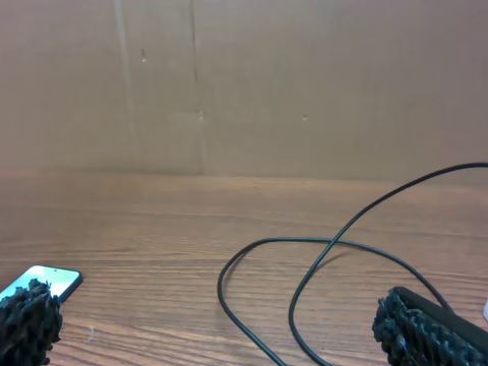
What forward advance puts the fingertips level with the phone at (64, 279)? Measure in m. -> 0.224 m.
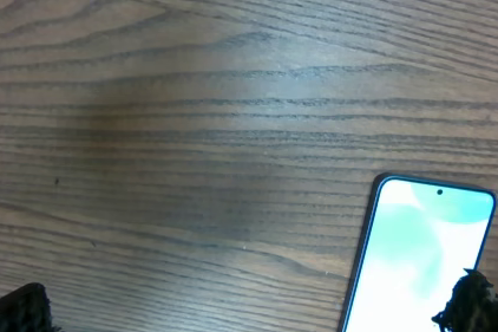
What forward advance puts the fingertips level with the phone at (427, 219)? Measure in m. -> 0.122 m.
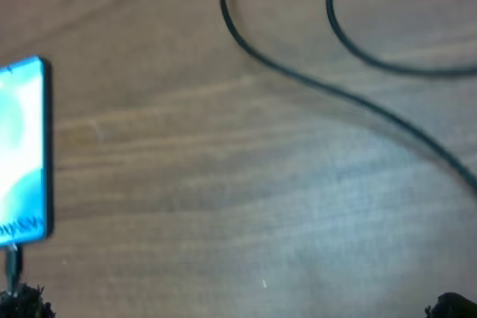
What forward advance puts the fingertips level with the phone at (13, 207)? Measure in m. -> 0.200 m.
